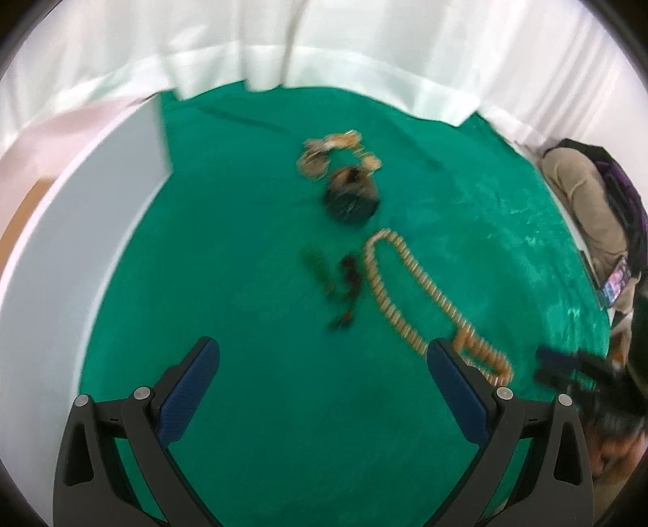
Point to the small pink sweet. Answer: not in frame
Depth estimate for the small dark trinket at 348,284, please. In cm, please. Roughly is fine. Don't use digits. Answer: twenty centimetres
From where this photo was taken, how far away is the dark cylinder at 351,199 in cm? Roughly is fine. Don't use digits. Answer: twenty-two centimetres
